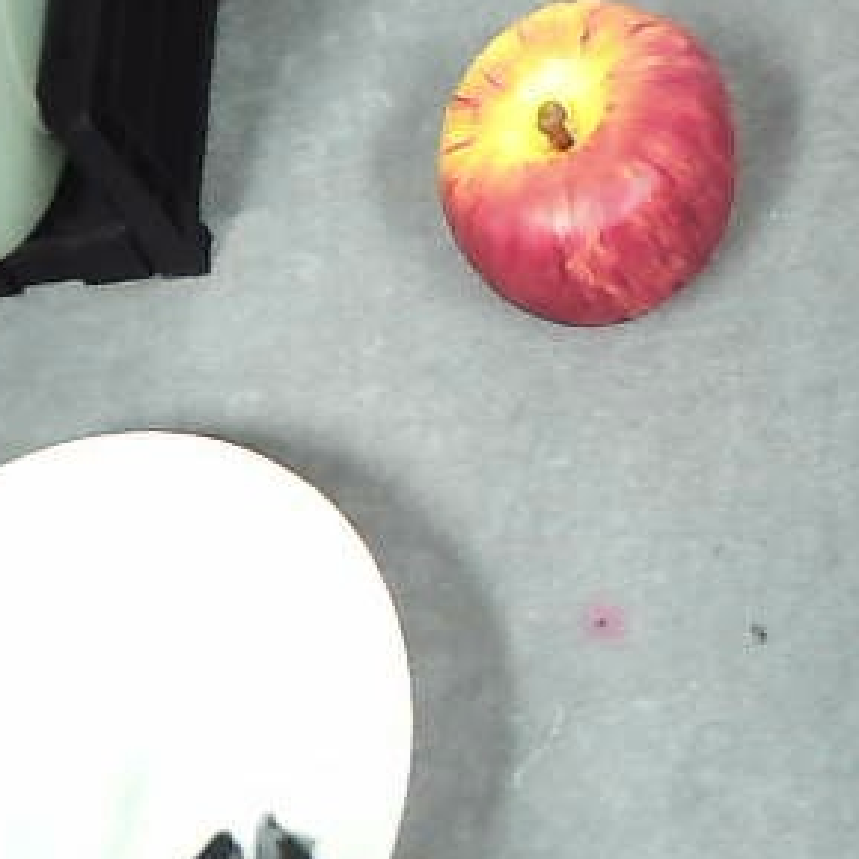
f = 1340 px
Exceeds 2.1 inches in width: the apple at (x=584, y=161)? Yes.
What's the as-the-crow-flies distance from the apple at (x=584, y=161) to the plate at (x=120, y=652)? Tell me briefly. About 7.2 inches.
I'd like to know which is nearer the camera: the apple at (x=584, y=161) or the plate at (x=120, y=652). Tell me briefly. The apple, it seems.
